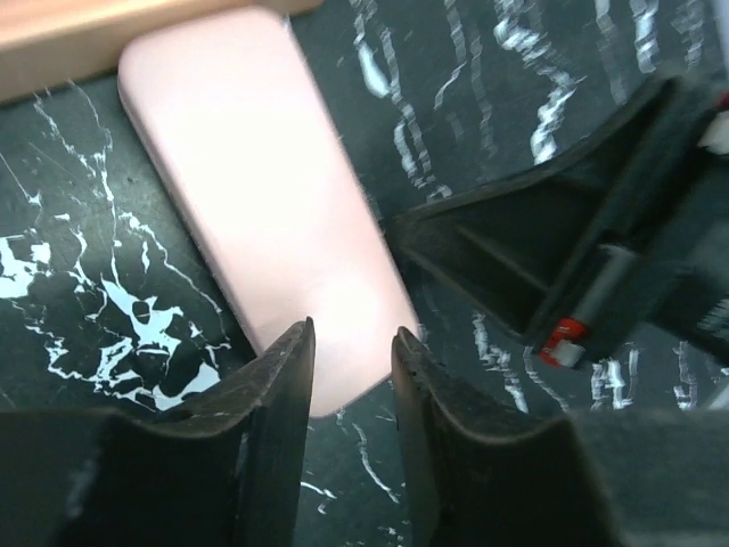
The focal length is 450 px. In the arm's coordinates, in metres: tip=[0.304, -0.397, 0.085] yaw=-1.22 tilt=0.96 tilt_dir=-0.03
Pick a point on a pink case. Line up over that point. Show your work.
Pink case: pixel (226, 108)
Going straight down, the gripper lands at: (284, 315)
Error right in the picture ≈ -0.033 m
Error up in the picture ≈ 0.080 m
Picture right, in the arm's axes = (cos(yaw), sin(yaw)) = (cos(-1.22), sin(-1.22)) = (0.344, -0.939)
Picture up, in the arm's axes = (-sin(yaw), cos(yaw)) = (0.939, 0.344)
Move = error right × picture right + error up × picture up = -0.033 × (0.344, -0.939) + 0.080 × (0.939, 0.344) = (0.064, 0.059) m
Target = tip + move = (0.304, -0.397) + (0.064, 0.059) = (0.368, -0.338) m
Distance to move = √(0.064² + 0.059²) = 0.087 m
Lined up to begin with (within 0.02 m)? 0.087 ≥ 0.02, so no
